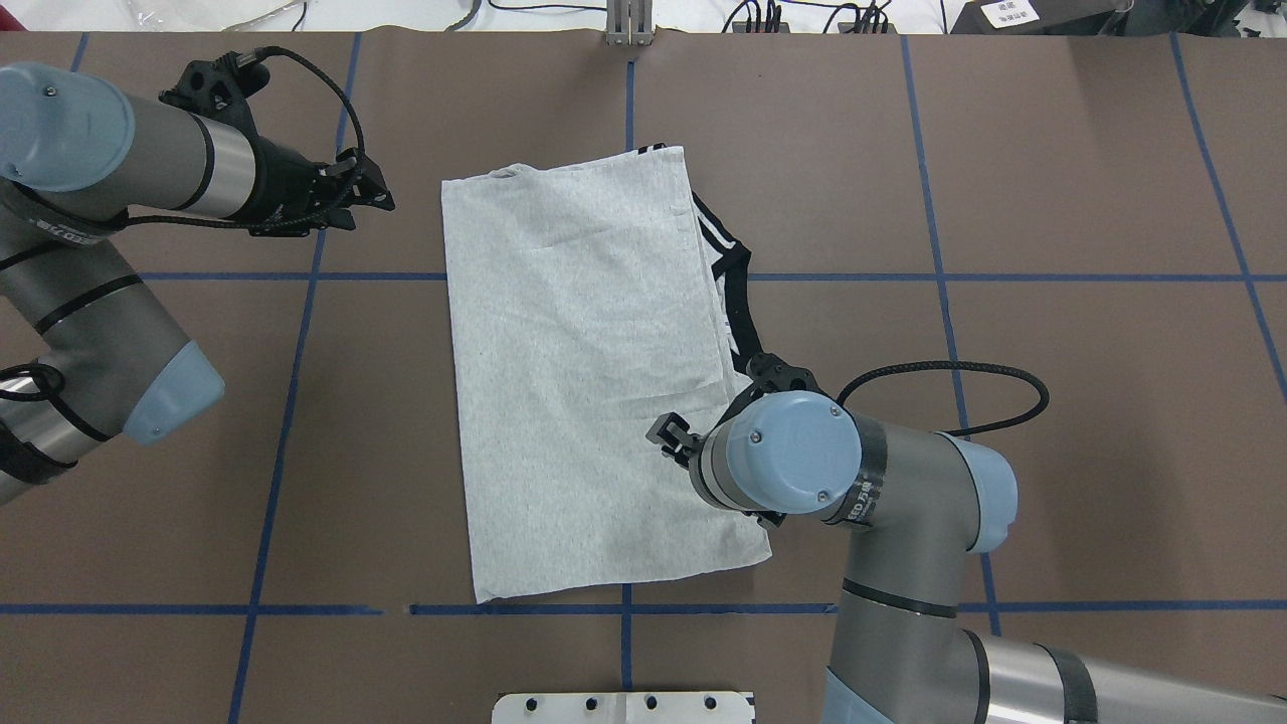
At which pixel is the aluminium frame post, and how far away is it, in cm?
(627, 22), 99.3 cm
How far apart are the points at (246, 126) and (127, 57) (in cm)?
68.5
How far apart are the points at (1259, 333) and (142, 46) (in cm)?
157.3
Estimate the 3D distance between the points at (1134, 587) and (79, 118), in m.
1.023
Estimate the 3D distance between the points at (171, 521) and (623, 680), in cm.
53.1
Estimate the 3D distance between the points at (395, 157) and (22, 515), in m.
0.598
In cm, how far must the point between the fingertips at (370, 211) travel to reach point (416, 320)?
17.0
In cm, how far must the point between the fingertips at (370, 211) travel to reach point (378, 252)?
17.0
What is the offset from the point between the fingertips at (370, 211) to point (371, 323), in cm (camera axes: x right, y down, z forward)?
-4.9, 11.1, 12.7
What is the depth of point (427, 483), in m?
0.801
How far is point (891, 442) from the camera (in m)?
0.467
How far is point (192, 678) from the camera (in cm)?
73.0
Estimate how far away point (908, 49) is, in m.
1.036
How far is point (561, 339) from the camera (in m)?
0.862
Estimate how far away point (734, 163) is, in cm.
96.6
